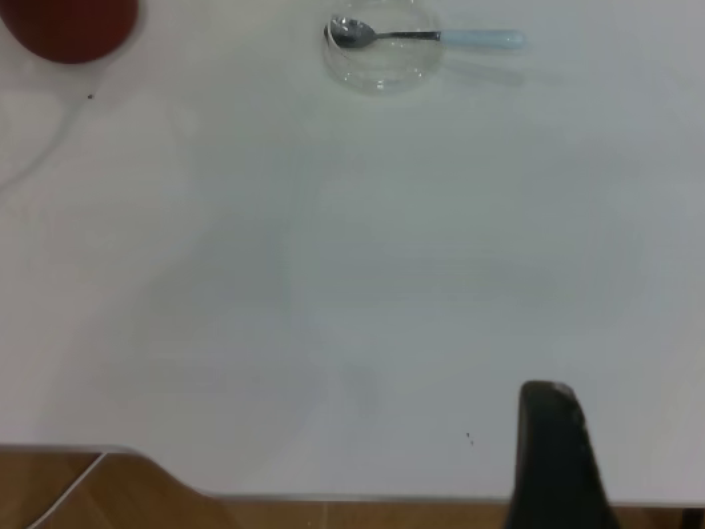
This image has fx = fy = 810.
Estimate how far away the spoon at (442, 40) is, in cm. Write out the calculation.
True size ≈ 14.1 cm
Endpoints: (325, 30), (522, 47)
Apparent size = sqrt((522 - 325)^2 + (47 - 30)^2) = 198 px
Distance = focal length * true size / apparent size = 810 * 14.1 / 198 = 57.7 cm
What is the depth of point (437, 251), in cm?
50.5
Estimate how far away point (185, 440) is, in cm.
46.0
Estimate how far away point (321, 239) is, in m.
0.513
